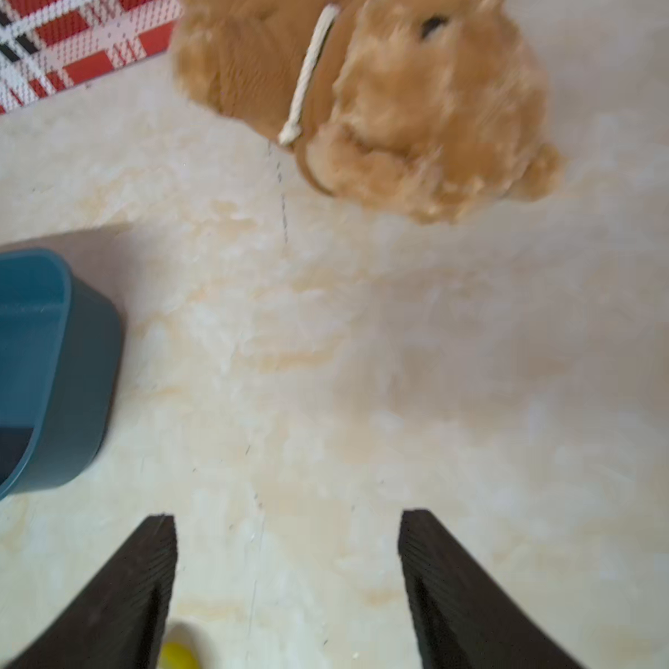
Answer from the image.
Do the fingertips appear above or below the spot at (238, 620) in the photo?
Above
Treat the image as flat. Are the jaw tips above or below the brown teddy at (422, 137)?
Below
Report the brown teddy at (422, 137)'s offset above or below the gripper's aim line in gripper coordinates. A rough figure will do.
Up 9cm
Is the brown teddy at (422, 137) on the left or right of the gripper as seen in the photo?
Right
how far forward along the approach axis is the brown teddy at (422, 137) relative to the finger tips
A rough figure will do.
12cm
